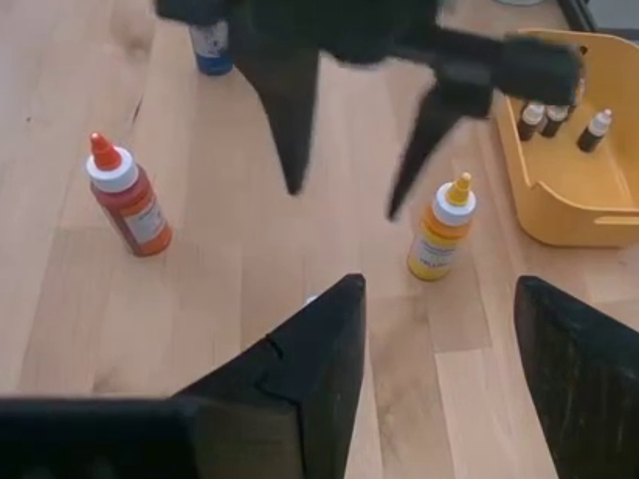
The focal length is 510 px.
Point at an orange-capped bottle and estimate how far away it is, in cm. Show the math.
Position in the image: (120, 182)
Edges: (102, 208), (147, 178)
Size in the image = sqrt((147 - 102)**2 + (208 - 178)**2) = 54 px
Actual size ~ 3.5 cm
Distance from the camera = focal length * actual size / size in the image = 510 * 3.5 / 54 = 33.1 cm
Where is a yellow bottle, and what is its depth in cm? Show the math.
Position in the image: (444, 228)
Edges: (424, 216), (465, 236)
Size in the image = sqrt((465 - 424)**2 + (236 - 216)**2) = 46 px
Actual size ~ 3.1 cm
Distance from the camera = focal length * actual size / size in the image = 510 * 3.1 / 46 = 34.4 cm
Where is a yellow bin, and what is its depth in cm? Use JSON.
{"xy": [630, 189], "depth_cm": 47.8}
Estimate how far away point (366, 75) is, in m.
0.53
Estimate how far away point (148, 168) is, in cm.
42.7
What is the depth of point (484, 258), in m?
0.43
